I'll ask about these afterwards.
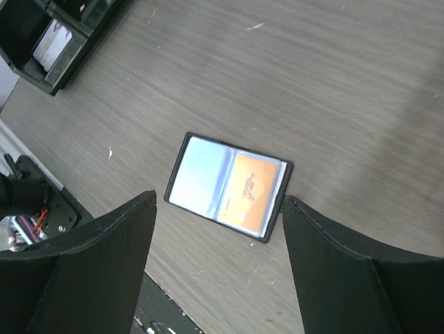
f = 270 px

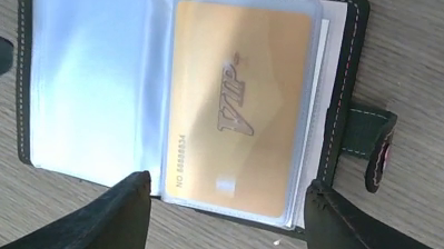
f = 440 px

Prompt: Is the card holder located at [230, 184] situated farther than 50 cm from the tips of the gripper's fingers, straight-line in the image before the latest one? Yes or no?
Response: No.

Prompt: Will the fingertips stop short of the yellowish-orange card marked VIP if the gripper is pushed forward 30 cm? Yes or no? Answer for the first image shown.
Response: No.

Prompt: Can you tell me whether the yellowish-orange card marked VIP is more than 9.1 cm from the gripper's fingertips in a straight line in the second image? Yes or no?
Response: No.

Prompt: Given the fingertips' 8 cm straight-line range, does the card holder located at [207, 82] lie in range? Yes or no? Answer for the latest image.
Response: Yes.

